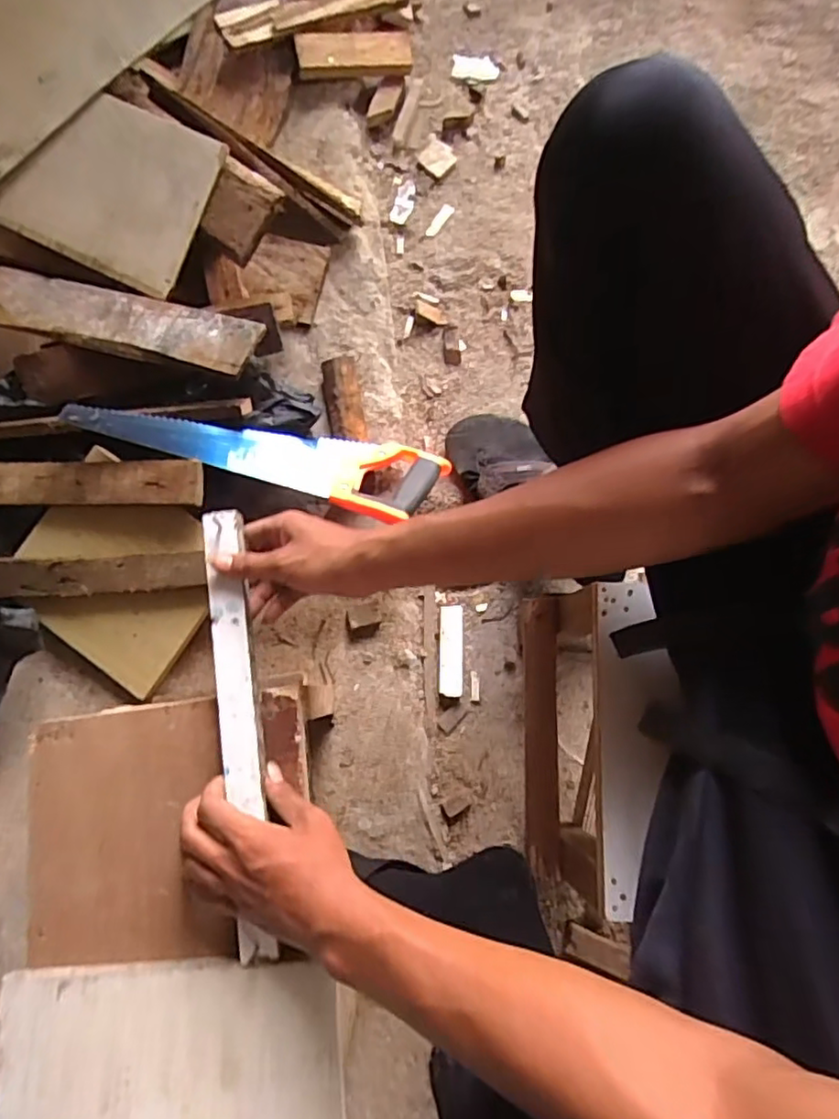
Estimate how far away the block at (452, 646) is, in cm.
76.6
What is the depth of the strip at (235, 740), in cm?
48.5
